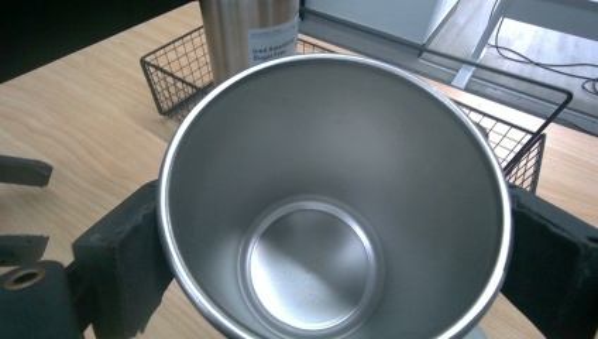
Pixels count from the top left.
1. Could you work out the distance between point (571, 125) and point (332, 302) in millimetres? No need to be exact.
Approximately 1841 millimetres.
2. Am I right that point (522, 269) is closer to the camera than point (502, 52), or not? Return a boolean.
true
3. Please tell me the depth of the tall steel tumbler near (247, 33) as seen from the camera. (Unit: millimetres) No need to be exact.
About 250 millimetres from the camera.
4. Taking 78 millimetres as the threshold, is the cup near (318, 212) beyond it from the camera? Return a boolean.
true
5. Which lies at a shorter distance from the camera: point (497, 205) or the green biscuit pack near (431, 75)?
There isn't a green biscuit pack in this view.
